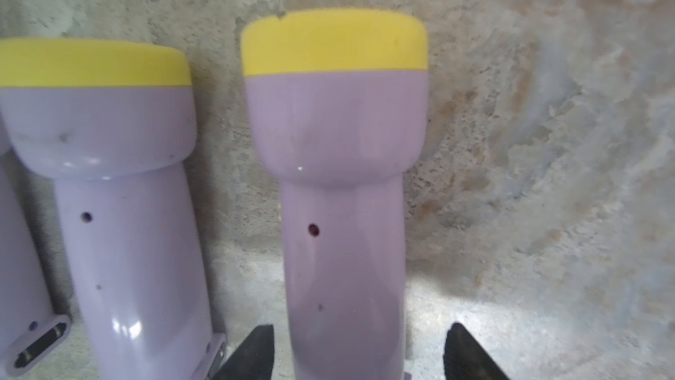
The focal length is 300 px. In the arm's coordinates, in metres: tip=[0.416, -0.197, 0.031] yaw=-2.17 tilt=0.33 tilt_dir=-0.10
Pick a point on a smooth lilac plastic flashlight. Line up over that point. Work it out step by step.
Smooth lilac plastic flashlight: pixel (9, 323)
Where the gripper would land: (360, 334)
Gap right in the image ≈ -0.144 m
Gap up in the image ≈ -0.012 m, ignoring height (the point only appears above the landing spot because of the viewpoint)
Image right, in the arm's axes = (cos(yaw), sin(yaw)) = (cos(-2.17), sin(-2.17)) = (-0.564, -0.826)
Image up, in the arm's axes = (-sin(yaw), cos(yaw)) = (0.826, -0.564)
Move = gap right × image right + gap up × image up = -0.144 × (-0.564, -0.826) + (-0.012) × (0.826, -0.564) = (0.071, 0.126) m
Target = tip + move = (0.416, -0.197) + (0.071, 0.126) = (0.487, -0.071) m
Distance to move = √(0.071² + 0.126²) = 0.145 m
Lined up already (within 0.02 m)? 0.145 ≥ 0.02, so no
